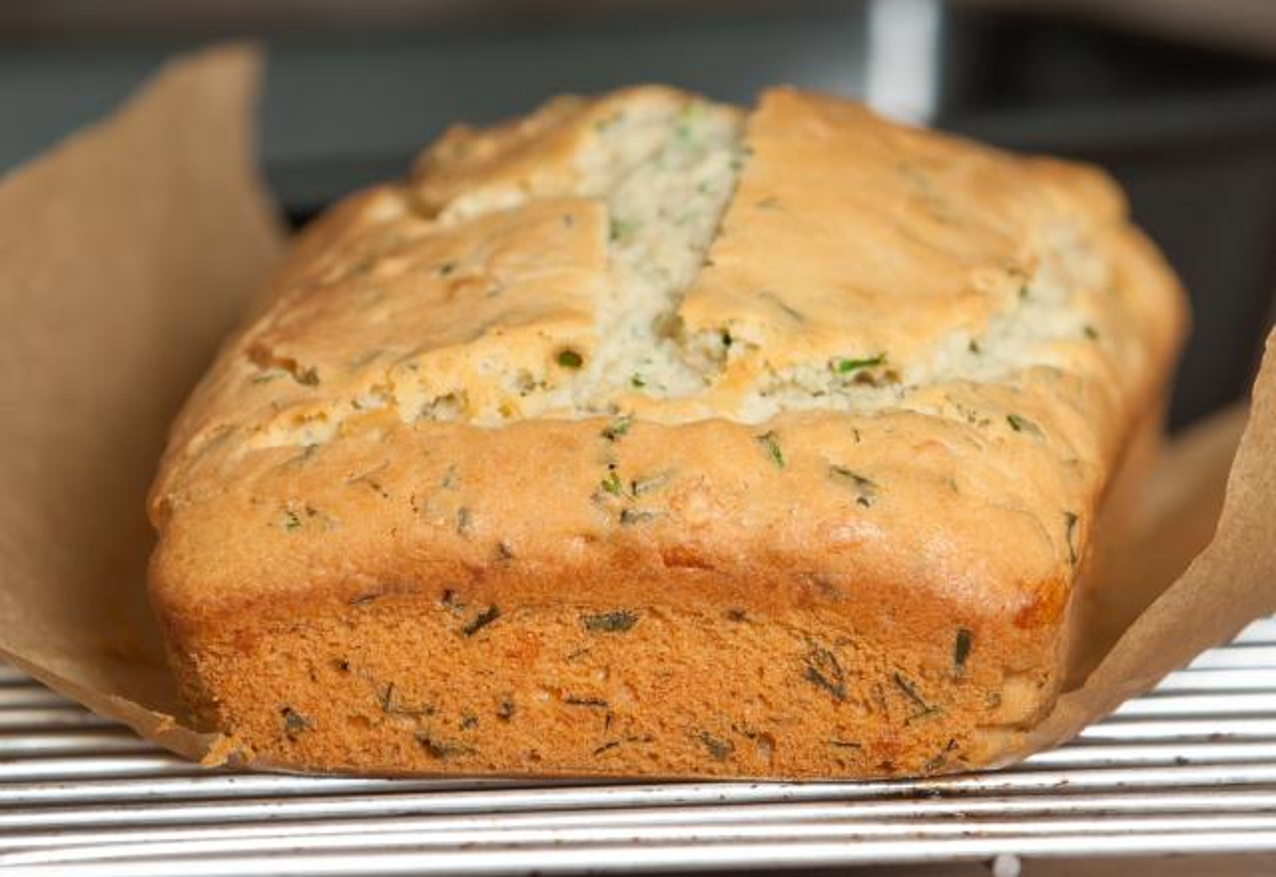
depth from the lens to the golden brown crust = 27.4 centimetres
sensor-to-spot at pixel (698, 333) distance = 29.3 centimetres
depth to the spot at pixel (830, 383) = 29.1 centimetres
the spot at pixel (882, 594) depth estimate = 27.2 centimetres
